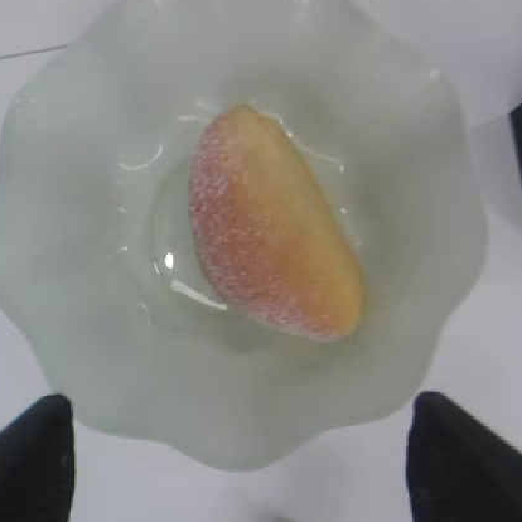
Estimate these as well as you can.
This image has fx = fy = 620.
> How far left/right must the TCP travel to sit in line with the plate seen at [77, 346], in mm? No need to be exact. Use signs: + is right.
-76
> How far forward until the jaws are level with the plate seen at [77, 346], in mm? No need to be exact.
163
